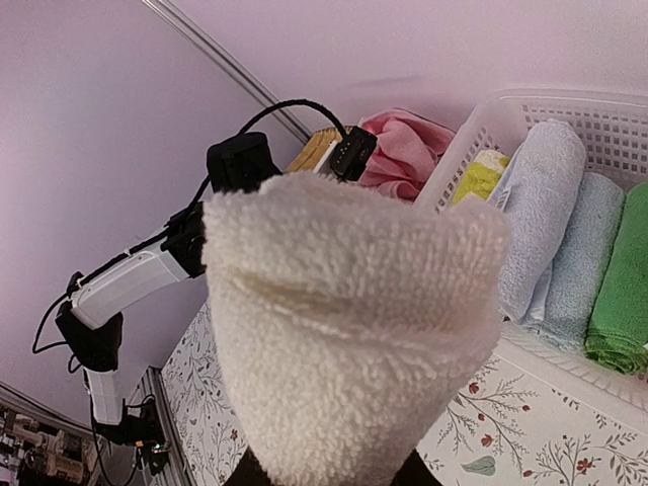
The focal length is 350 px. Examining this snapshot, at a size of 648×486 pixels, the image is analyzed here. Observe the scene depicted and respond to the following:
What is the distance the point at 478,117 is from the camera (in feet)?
1.112

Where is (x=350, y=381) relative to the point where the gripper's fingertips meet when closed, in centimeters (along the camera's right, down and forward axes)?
(0.3, -2.9, -3.9)

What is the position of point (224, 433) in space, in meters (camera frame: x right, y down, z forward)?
(-0.165, 0.314, 0.486)

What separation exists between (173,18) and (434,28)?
586 mm

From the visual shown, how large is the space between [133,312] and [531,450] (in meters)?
0.835

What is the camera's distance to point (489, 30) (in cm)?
27.2

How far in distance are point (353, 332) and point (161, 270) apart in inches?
14.80

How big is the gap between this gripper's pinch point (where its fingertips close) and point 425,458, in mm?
271

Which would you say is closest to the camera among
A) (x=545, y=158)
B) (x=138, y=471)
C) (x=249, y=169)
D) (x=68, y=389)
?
(x=545, y=158)

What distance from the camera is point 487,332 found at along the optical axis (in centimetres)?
6.7

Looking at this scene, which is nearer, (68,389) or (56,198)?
(56,198)

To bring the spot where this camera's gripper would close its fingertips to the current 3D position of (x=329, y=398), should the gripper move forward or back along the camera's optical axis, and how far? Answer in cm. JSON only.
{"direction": "back", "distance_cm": 3.9}

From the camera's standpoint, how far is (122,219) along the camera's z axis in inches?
26.72

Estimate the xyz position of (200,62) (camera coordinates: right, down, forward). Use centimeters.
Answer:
(-28.1, -40.3, 67.4)

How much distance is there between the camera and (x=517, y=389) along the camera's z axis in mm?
267

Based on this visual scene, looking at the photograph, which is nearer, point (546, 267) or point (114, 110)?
point (546, 267)

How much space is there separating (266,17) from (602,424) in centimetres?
67.8

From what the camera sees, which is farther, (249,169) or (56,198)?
(56,198)

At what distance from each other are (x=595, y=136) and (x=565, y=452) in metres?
0.299

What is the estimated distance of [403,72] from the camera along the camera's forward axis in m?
0.425

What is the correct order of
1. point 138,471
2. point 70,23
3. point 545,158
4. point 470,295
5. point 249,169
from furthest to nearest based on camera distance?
1. point 138,471
2. point 70,23
3. point 249,169
4. point 545,158
5. point 470,295

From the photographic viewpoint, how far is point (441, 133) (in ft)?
1.560

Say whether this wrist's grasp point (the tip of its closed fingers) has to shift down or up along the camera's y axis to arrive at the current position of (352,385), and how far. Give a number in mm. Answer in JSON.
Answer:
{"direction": "up", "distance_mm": 28}

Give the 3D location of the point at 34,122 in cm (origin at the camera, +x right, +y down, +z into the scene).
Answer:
(-60.4, -24.7, 51.1)

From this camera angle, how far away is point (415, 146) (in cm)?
46.3

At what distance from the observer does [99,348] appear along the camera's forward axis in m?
0.394

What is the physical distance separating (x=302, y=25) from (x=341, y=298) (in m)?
0.521
